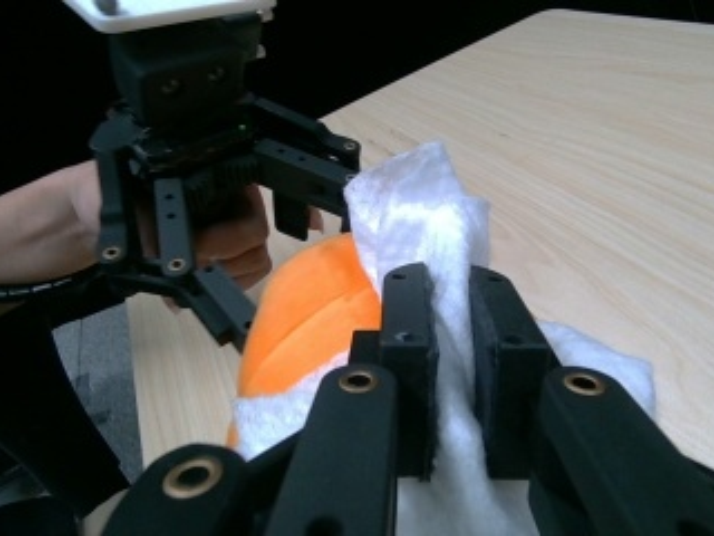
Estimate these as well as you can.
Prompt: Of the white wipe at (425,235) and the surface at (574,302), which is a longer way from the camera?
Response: surface at (574,302)

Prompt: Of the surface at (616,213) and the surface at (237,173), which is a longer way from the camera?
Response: surface at (616,213)

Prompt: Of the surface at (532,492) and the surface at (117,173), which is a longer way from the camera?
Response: surface at (117,173)

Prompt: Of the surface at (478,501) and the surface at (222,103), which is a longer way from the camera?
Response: surface at (222,103)

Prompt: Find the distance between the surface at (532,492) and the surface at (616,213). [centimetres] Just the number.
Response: 27.9

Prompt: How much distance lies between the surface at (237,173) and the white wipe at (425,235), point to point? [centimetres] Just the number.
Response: 12.4

